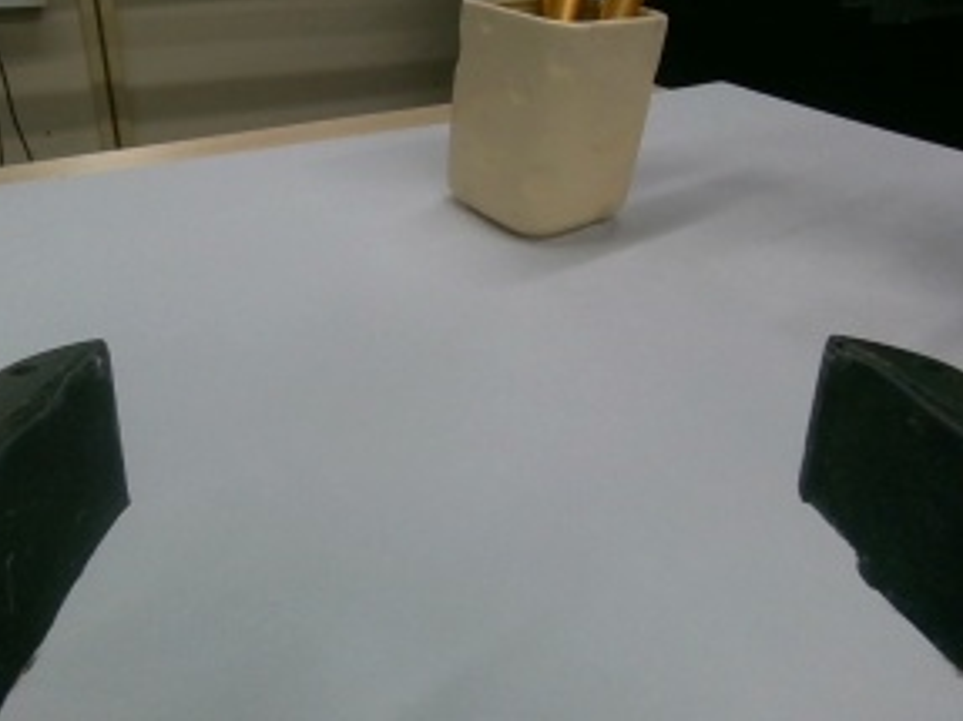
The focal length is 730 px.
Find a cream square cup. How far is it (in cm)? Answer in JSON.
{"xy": [551, 112], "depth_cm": 34.1}
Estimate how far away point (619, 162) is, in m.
0.378
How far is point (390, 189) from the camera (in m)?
0.428
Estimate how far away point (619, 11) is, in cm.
35.9
